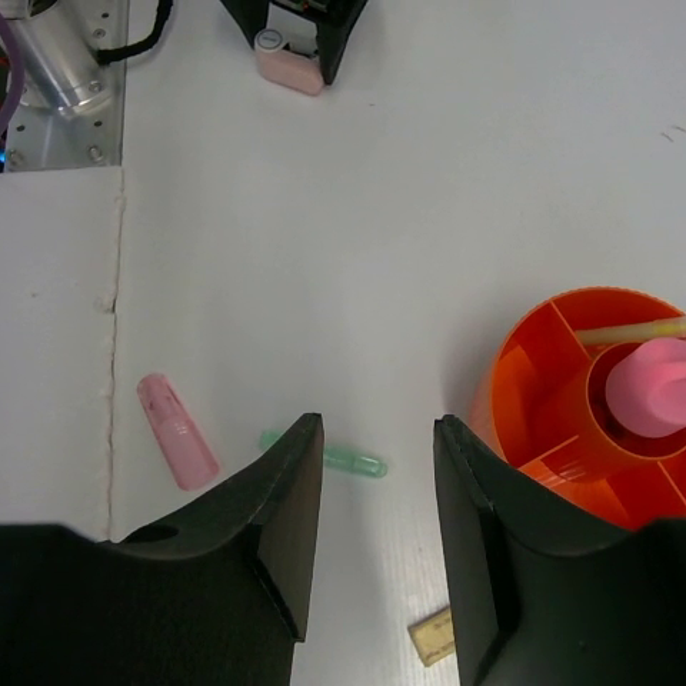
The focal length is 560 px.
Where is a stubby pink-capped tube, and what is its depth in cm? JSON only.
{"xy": [187, 456], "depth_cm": 36.5}
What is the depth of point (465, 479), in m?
0.100
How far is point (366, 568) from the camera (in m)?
0.356
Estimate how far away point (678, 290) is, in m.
0.439
